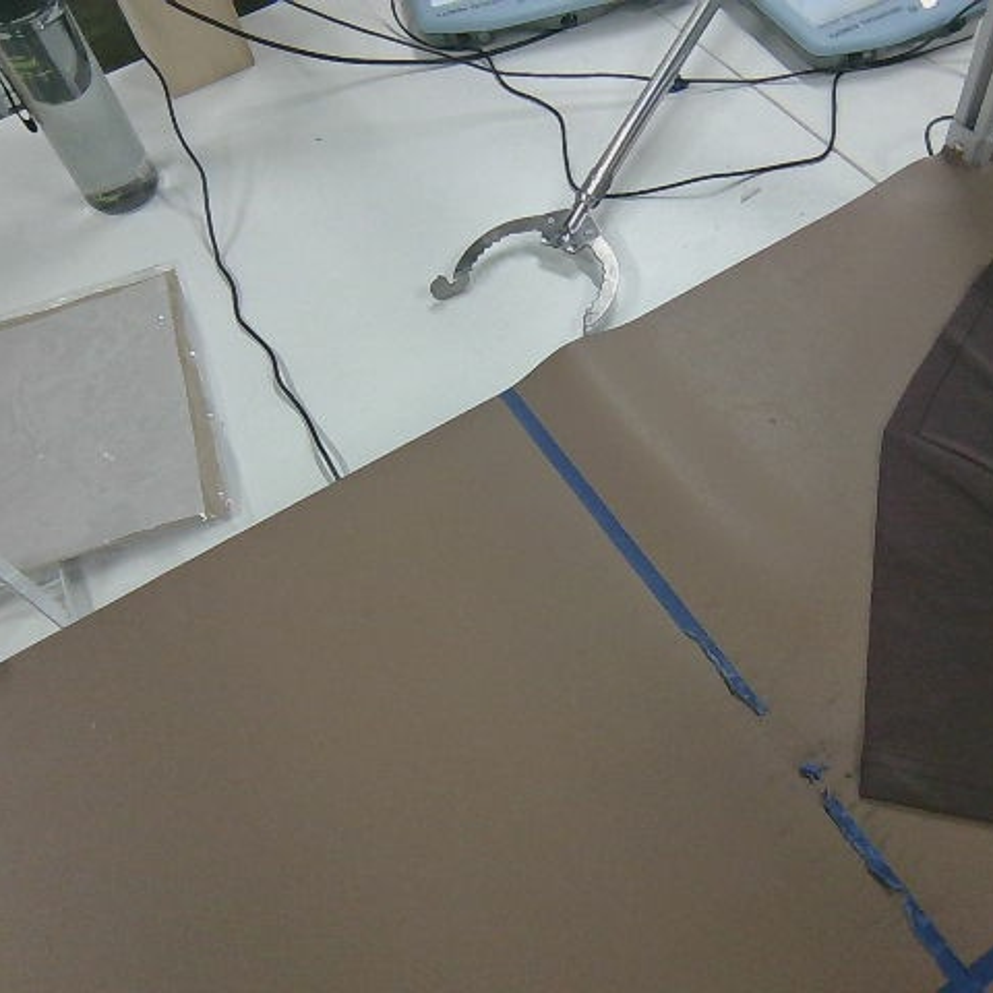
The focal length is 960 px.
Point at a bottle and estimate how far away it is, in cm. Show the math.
Location: (36, 46)
Edges: (32, 114), (101, 77)
Span in pixels = √((101 - 32)² + (114 - 77)²) = 78 px
True span ≈ 6.4 cm
Depth = focal length · true span / span in pixels = 960 · 6.4 / 78 = 78.8 cm
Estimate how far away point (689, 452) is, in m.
0.574
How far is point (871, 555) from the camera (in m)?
0.528
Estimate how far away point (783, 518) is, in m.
0.545
